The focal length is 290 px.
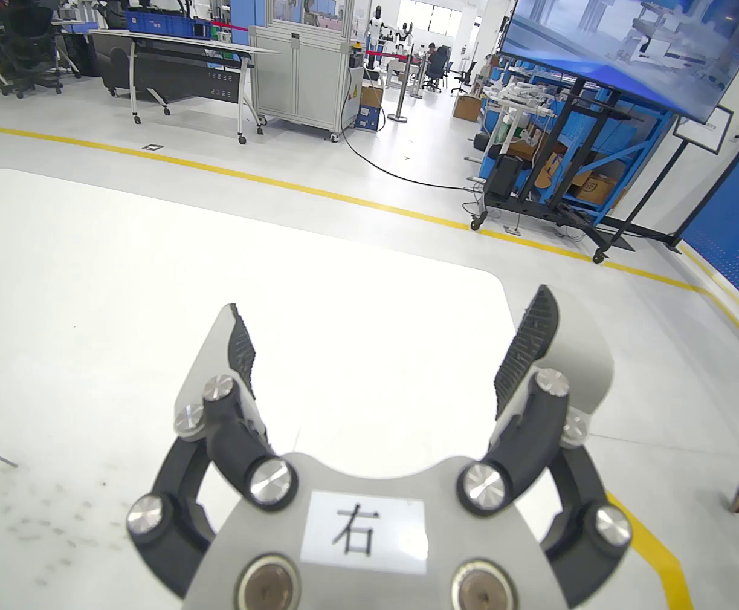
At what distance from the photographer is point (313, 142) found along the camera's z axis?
9.034 feet

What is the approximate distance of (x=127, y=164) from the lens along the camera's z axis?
6.258 ft

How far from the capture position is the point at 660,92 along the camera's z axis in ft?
4.762

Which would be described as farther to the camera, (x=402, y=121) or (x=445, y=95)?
(x=445, y=95)

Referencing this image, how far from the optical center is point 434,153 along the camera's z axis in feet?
10.285

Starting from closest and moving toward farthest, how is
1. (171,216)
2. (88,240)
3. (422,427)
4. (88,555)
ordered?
(88,555) → (422,427) → (88,240) → (171,216)

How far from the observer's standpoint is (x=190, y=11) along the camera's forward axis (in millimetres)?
2609

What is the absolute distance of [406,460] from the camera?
0.287 metres

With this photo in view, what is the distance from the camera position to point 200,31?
209.7 centimetres

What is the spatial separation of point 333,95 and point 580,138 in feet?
7.212

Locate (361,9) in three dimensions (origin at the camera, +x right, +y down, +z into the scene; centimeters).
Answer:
(-7.2, -281.0, 242.5)

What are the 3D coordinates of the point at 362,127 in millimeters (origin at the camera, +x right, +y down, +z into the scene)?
(-82, -2243, 3465)

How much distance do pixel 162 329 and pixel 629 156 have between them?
3.171m

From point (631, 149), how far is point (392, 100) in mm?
3876

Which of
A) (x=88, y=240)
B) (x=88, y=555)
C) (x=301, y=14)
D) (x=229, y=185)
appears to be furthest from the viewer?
(x=301, y=14)

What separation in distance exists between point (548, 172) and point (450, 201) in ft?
3.108

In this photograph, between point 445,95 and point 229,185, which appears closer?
point 229,185

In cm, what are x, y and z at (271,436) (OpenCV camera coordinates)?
(-9.3, 12.4, 27.6)

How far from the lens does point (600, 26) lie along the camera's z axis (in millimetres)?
1284

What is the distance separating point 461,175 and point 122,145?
9.981 feet

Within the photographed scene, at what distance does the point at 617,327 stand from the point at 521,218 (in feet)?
3.752

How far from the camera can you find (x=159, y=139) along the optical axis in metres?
2.253

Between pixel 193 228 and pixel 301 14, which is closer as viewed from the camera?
pixel 193 228
